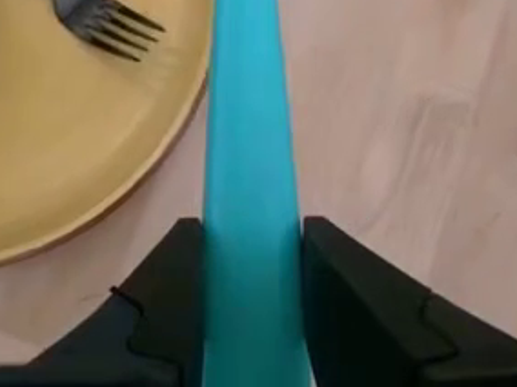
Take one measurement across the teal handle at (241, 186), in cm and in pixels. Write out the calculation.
Actual span ~ 1.6 cm
Edge pixels: (206, 186), (295, 186)
Apparent span = 295 - 206 = 89 px
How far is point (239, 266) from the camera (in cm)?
10.1
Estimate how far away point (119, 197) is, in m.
0.258
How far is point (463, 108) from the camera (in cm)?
30.5
